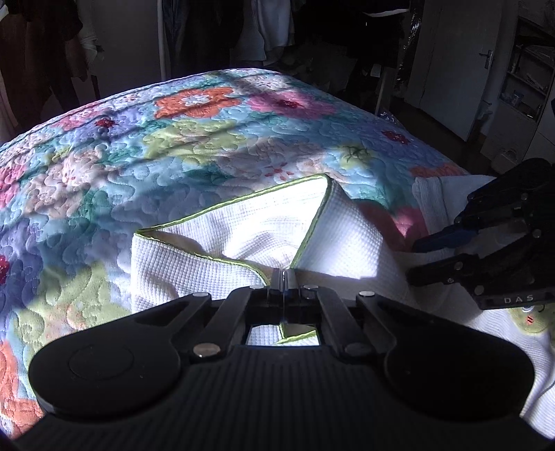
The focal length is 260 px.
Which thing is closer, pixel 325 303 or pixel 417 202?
pixel 325 303

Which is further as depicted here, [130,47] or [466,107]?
[466,107]

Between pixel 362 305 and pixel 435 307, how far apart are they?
0.422 feet

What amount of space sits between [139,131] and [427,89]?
292.4 cm

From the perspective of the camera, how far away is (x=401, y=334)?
0.209 feet

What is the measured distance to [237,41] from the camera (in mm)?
851

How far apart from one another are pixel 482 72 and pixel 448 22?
2.150ft

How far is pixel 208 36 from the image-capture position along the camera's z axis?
732 millimetres

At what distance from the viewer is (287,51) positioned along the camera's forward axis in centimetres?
107.2

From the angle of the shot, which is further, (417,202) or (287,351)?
(417,202)

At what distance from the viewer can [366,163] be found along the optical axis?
30.7 cm

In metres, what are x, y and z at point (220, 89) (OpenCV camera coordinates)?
(-0.129, -0.267, 0.495)

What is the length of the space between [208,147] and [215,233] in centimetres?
16.1

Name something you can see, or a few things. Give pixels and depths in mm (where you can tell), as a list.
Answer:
- white waffle-knit garment (242, 228)
- flowered quilt (173, 146): 314 mm

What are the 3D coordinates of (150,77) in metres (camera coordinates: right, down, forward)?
(-0.504, -0.530, 0.807)

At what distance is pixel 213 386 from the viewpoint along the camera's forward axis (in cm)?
4.6

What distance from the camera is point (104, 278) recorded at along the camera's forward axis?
6.73 inches

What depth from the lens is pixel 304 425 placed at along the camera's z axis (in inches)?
1.43
